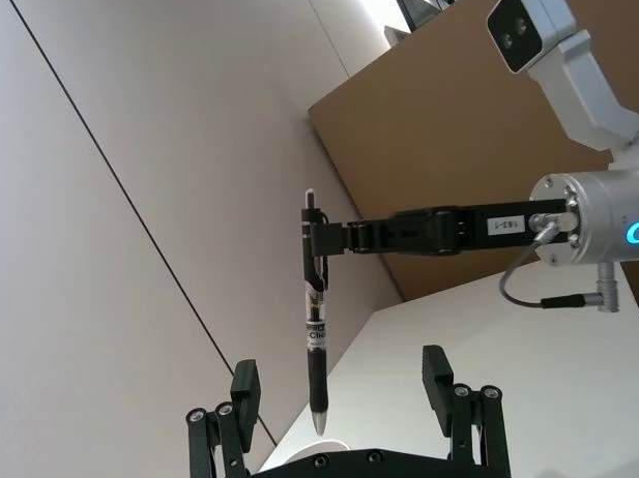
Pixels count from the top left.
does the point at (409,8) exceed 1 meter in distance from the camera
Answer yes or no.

yes

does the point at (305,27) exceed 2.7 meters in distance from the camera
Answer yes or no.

no

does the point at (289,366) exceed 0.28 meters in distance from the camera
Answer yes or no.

yes

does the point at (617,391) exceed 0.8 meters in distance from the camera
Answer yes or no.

no

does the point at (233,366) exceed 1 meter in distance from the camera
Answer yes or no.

no

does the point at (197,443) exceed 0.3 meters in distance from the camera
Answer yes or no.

no

